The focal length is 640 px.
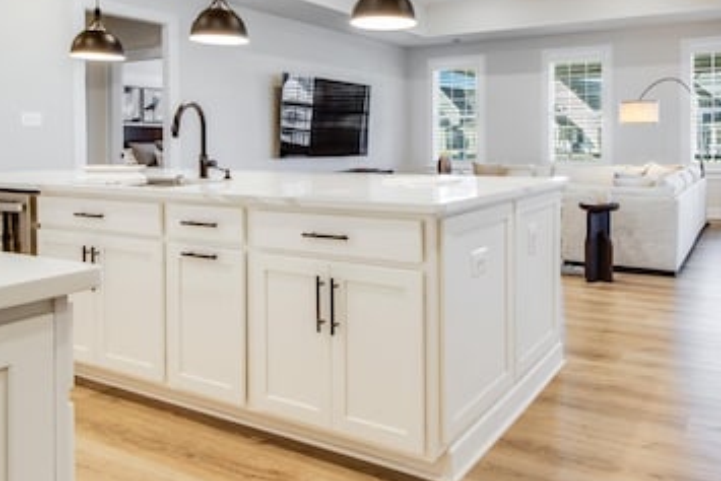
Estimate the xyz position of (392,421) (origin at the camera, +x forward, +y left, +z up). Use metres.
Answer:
(2.12, -0.12, -0.57)

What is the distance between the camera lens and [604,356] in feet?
10.2

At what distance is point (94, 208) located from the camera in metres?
2.91

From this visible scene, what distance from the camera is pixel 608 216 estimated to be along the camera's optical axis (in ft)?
15.3

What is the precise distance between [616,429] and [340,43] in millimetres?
7028

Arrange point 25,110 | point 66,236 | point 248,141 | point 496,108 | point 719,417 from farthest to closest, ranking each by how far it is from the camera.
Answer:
point 496,108
point 248,141
point 25,110
point 66,236
point 719,417

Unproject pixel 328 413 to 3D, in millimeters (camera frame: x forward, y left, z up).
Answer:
(2270, 94, -574)

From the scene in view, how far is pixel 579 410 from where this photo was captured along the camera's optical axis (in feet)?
8.35

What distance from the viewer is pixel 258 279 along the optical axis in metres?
2.38

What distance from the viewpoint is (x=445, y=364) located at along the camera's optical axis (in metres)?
2.02

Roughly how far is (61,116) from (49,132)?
16 centimetres

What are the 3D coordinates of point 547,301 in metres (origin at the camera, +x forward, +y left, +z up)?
(2.81, -0.84, -0.27)

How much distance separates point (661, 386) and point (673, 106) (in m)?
6.32

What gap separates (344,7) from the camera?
279 inches

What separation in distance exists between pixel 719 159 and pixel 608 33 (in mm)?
2259

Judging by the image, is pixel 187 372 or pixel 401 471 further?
pixel 187 372

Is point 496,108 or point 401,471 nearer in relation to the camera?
point 401,471

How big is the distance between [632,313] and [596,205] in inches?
44.2

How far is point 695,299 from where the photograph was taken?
4038 mm

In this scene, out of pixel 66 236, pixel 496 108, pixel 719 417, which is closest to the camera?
pixel 719 417

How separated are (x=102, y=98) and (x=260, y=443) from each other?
6719 mm

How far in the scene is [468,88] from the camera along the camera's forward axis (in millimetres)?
9504

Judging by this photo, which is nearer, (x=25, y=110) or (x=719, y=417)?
(x=719, y=417)
